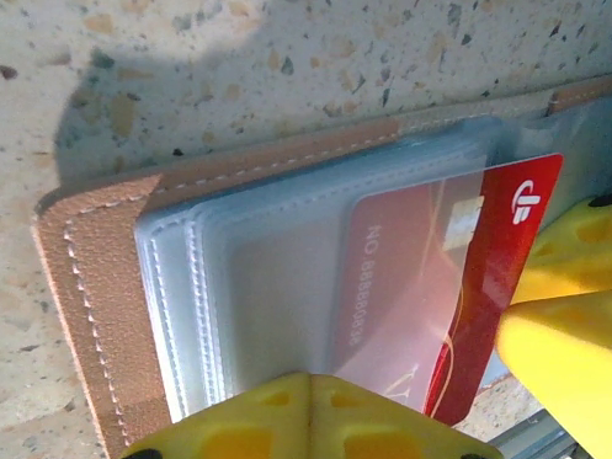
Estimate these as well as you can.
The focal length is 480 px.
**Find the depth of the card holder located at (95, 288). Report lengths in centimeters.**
I'd say 6.9 cm.

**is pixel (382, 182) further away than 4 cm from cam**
Yes.

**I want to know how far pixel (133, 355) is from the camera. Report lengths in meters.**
Around 0.077 m.

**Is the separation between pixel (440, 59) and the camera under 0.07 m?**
No.

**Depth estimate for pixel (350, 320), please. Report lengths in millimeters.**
About 89 mm.

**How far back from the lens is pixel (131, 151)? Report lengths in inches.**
2.5 in.

